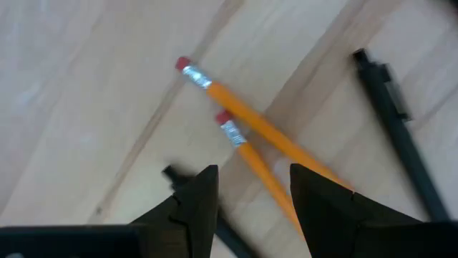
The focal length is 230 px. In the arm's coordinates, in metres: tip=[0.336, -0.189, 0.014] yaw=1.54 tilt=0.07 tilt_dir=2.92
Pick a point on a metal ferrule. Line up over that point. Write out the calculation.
Metal ferrule: pixel (230, 128)
Spot straight below the gripper: (248, 156)
Gap right in the image ~ -0.010 m
Gap up in the image ~ 0.016 m
Image right, in the arm's axes = (cos(yaw), sin(yaw)) = (cos(1.54), sin(1.54)) = (0.031, 1.000)
Image up, in the arm's axes = (-sin(yaw), cos(yaw)) = (-1.000, 0.031)
Move = gap right * image right + gap up * image up = -0.010 * (0.031, 1.000) + 0.016 * (-1.000, 0.031) = (-0.016, -0.010) m
Target = tip + move = (0.336, -0.189) + (-0.016, -0.010) = (0.320, -0.199) m
Distance to move = sqrt((-0.016)**2 + (-0.010)**2) = 0.019 m
Already lined up (within 0.02 m)? 0.019 < 0.02, so yes
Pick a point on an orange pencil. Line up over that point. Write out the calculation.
Orange pencil: pixel (218, 92)
Spot straight below the gripper: (248, 156)
Gap right in the image ~ -0.016 m
Gap up in the image ~ 0.036 m
Image right, in the arm's axes = (cos(yaw), sin(yaw)) = (cos(1.54), sin(1.54)) = (0.031, 1.000)
Image up, in the arm's axes = (-sin(yaw), cos(yaw)) = (-1.000, 0.031)
Move = gap right * image right + gap up * image up = -0.016 * (0.031, 1.000) + 0.036 * (-1.000, 0.031) = (-0.036, -0.015) m
Target = tip + move = (0.336, -0.189) + (-0.036, -0.015) = (0.300, -0.204) m
Distance to move = sqrt((-0.036)**2 + (-0.015)**2) = 0.039 m
Already lined up (within 0.02 m)? 0.039 >= 0.02, so no
